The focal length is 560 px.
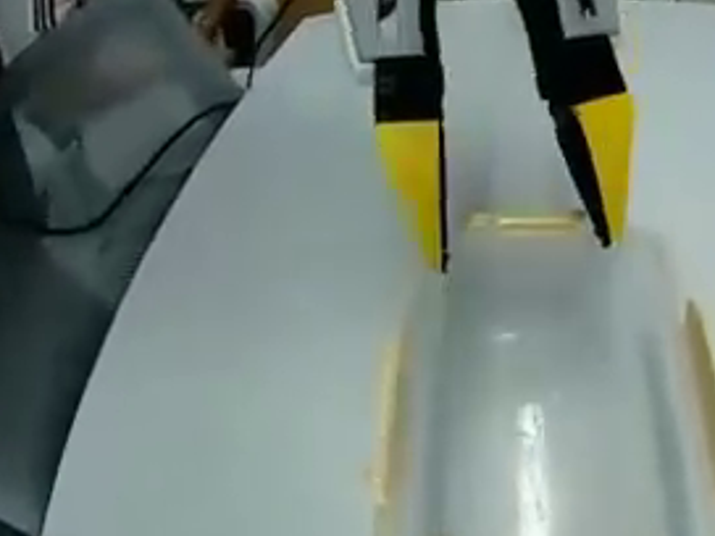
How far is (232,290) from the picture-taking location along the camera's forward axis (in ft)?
1.118

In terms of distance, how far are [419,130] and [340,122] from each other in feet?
0.935

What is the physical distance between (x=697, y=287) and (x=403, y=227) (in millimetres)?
177

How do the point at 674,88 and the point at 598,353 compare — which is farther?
the point at 674,88

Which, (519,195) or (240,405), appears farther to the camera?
(519,195)

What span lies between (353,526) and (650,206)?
0.249 metres

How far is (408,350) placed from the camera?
0.909 feet

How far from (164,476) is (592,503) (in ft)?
0.692

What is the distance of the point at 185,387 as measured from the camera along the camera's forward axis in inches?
11.81

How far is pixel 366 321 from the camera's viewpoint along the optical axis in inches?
11.67

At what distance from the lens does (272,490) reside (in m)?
0.246

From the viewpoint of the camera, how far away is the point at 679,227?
11.18 inches

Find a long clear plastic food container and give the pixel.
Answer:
(529, 426)

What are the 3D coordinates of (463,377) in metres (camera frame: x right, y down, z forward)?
(0.050, 0.052, 0.258)

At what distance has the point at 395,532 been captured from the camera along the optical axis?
217 millimetres

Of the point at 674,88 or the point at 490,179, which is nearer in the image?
the point at 490,179

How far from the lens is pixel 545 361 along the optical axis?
251mm

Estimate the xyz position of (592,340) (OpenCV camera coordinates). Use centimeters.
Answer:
(11.4, 3.6, 25.1)
